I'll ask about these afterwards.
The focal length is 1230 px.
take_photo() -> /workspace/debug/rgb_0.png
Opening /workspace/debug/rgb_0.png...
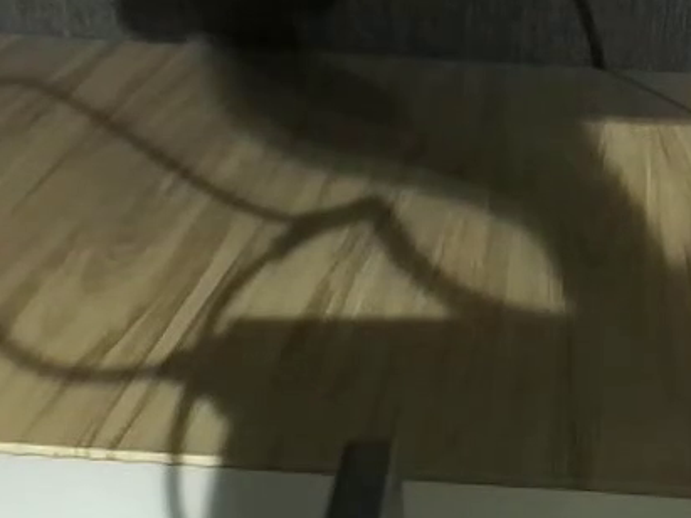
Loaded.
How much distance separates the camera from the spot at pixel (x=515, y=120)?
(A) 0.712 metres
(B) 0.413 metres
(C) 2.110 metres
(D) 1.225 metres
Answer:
D
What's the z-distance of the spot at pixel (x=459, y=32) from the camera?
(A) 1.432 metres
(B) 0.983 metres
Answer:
A
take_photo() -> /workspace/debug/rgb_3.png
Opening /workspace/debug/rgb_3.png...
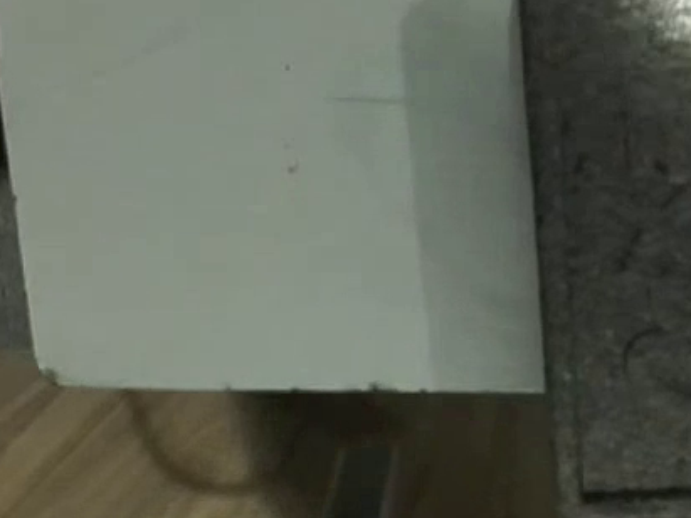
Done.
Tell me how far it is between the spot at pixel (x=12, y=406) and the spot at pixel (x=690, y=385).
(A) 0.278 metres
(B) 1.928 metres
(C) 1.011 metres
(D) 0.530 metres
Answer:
C
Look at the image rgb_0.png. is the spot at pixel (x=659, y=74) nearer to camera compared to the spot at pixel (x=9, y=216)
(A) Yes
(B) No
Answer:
B
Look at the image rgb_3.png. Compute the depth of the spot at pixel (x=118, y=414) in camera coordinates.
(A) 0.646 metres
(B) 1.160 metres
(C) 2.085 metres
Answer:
B
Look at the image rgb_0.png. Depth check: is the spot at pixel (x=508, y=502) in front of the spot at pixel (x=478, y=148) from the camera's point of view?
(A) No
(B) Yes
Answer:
B
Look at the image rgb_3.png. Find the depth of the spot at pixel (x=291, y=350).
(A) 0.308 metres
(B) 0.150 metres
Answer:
A
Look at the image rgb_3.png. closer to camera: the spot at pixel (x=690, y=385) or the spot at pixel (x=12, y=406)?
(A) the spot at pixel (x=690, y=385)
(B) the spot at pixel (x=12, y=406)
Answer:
A
